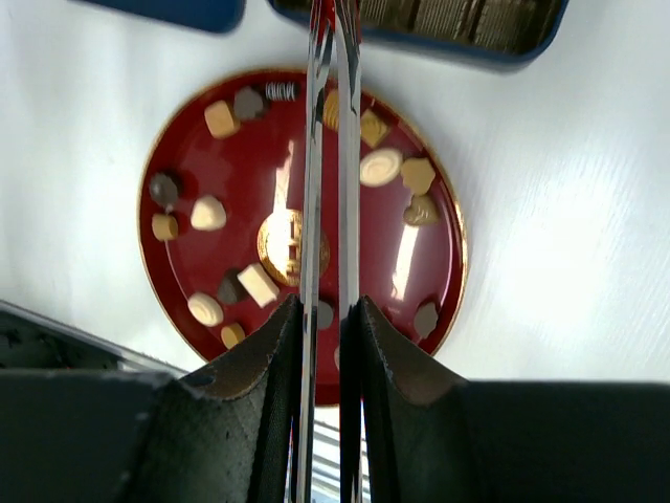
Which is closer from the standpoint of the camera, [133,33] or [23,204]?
[133,33]

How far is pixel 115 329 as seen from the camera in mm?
478

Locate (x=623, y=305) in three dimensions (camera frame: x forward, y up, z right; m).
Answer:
(0.306, -0.041, 0.216)

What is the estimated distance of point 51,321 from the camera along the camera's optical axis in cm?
50.8

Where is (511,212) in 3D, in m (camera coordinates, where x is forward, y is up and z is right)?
(0.310, 0.029, 0.133)

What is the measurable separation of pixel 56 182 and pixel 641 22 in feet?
1.741

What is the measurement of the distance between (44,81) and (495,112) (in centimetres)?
42.5

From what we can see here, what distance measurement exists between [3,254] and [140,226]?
0.813 ft

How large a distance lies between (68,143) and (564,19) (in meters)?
0.453

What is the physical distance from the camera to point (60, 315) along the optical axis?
1.639 ft

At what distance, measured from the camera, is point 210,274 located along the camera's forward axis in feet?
1.335

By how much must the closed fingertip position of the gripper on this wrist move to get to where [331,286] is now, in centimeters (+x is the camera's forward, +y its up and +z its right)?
(22.1, -1.4, -0.2)

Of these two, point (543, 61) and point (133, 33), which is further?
point (133, 33)

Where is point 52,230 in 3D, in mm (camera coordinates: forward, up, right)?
(460, 24, -321)

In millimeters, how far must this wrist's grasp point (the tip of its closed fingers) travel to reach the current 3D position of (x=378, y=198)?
196

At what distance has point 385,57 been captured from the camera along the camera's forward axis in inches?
11.95

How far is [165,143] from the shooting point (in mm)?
359

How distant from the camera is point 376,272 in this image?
0.354 metres

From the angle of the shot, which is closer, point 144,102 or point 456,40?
point 456,40

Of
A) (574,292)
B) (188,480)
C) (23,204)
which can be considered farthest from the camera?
(23,204)

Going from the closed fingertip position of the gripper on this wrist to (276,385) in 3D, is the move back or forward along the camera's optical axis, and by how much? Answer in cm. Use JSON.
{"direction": "back", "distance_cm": 7.9}

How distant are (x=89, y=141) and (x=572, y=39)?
0.429 m

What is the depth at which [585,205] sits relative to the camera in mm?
294

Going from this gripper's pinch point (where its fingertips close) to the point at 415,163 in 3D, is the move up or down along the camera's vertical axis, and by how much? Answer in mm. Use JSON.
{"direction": "up", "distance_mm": 82}

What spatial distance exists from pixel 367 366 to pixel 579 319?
300mm

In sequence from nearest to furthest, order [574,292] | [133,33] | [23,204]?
[574,292] → [133,33] → [23,204]

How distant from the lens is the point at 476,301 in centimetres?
33.8
